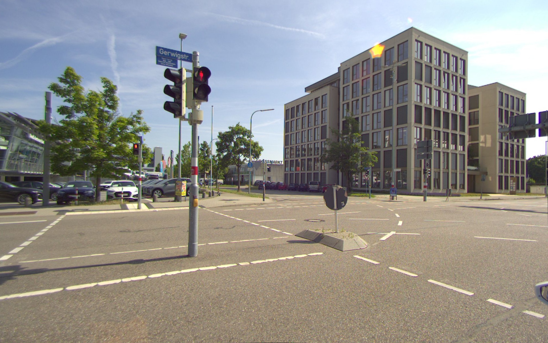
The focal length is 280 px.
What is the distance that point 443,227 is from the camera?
28.6ft

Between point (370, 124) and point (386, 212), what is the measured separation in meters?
43.8

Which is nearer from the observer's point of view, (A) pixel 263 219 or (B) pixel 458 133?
(A) pixel 263 219

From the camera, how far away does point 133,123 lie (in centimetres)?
1600

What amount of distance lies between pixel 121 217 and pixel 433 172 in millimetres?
51982

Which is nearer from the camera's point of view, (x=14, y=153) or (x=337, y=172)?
(x=14, y=153)

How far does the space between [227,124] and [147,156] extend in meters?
17.1

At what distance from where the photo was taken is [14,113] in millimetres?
27513

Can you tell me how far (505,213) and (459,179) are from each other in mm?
46983

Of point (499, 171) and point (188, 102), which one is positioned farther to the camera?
point (499, 171)

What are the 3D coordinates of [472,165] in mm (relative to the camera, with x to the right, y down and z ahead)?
(43220, -1751, 61914)

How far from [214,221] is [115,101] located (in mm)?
11673

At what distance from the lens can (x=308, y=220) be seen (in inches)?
390

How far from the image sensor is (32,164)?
31.2 metres

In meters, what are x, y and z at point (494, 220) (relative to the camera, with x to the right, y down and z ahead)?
(8.31, 1.71, 10.70)

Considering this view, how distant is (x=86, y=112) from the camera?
14.1 metres

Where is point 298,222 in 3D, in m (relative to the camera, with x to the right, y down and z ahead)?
(0.75, 1.52, 9.17)

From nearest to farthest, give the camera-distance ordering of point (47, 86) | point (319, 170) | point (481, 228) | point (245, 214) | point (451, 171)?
point (481, 228), point (245, 214), point (47, 86), point (451, 171), point (319, 170)

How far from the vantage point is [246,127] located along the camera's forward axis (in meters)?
33.3

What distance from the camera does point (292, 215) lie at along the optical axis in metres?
11.1

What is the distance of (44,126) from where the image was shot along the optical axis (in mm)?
13991

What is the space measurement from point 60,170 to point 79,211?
366 cm

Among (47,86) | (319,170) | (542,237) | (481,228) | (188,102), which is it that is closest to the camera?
(188,102)
